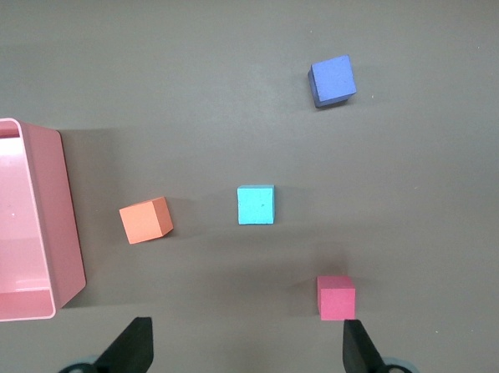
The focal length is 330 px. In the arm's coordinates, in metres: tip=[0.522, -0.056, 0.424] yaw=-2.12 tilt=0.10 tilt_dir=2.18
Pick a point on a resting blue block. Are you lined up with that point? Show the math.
Resting blue block: at (331, 79)
Where the gripper would land: (272, 201)
Error right in the picture ≈ 0.095 m
Error up in the picture ≈ 0.189 m
Picture right, in the arm's axes = (cos(yaw), sin(yaw)) = (cos(-2.12), sin(-2.12)) = (-0.522, -0.853)
Picture up, in the arm's axes = (-sin(yaw), cos(yaw)) = (0.853, -0.522)
Move = error right × picture right + error up × picture up = 0.095 × (-0.522, -0.853) + 0.189 × (0.853, -0.522) = (0.112, -0.180) m
Goal = tip + move = (0.522, -0.056) + (0.112, -0.180) = (0.634, -0.236) m
Length of the move = √(0.112² + (-0.180)²) = 0.212 m
Lined up (within 0.02 m)? 0.212 ≥ 0.02, so no
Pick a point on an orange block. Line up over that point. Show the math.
Orange block: at (147, 221)
Where the gripper would land: (272, 201)
Error right in the picture ≈ -0.209 m
Error up in the picture ≈ -0.028 m
Picture right, in the arm's axes = (cos(yaw), sin(yaw)) = (cos(-2.12), sin(-2.12)) = (-0.522, -0.853)
Picture up, in the arm's axes = (-sin(yaw), cos(yaw)) = (0.853, -0.522)
Move = error right × picture right + error up × picture up = -0.209 × (-0.522, -0.853) + (-0.028) × (0.853, -0.522) = (0.085, 0.193) m
Goal = tip + move = (0.522, -0.056) + (0.085, 0.193) = (0.607, 0.137) m
Length of the move = √(0.085² + 0.193²) = 0.211 m
Already lined up (within 0.02 m)? 0.211 ≥ 0.02, so no
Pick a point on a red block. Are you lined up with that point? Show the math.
Red block: at (337, 292)
Where the gripper would land: (272, 201)
Error right in the picture ≈ 0.107 m
Error up in the picture ≈ -0.159 m
Picture right, in the arm's axes = (cos(yaw), sin(yaw)) = (cos(-2.12), sin(-2.12)) = (-0.522, -0.853)
Picture up, in the arm's axes = (-sin(yaw), cos(yaw)) = (0.853, -0.522)
Move = error right × picture right + error up × picture up = 0.107 × (-0.522, -0.853) + (-0.159) × (0.853, -0.522) = (-0.191, -0.008) m
Goal = tip + move = (0.522, -0.056) + (-0.191, -0.008) = (0.331, -0.064) m
Length of the move = √((-0.191)² + (-0.008)²) = 0.191 m
Lined up (within 0.02 m)? 0.191 ≥ 0.02, so no
